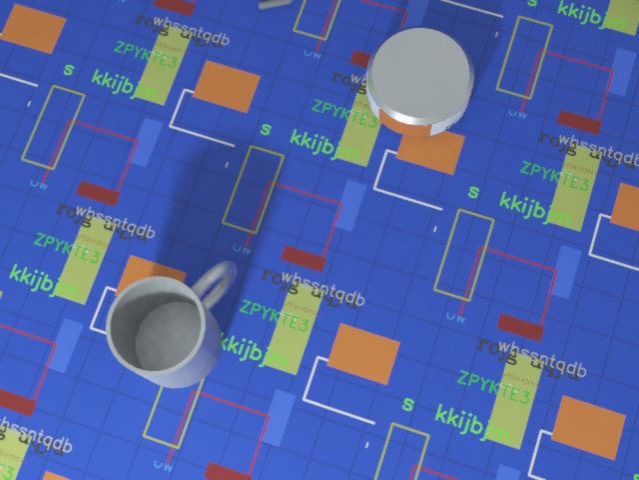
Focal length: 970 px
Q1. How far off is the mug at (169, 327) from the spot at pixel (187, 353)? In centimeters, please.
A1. Best guess: 2.5 cm.

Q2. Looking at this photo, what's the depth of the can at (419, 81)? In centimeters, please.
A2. Roughly 76.2 cm from the viewpoint.

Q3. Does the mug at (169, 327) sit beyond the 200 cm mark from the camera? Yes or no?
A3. no

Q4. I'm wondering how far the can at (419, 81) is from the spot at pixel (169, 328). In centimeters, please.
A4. The distance is about 27.5 cm.

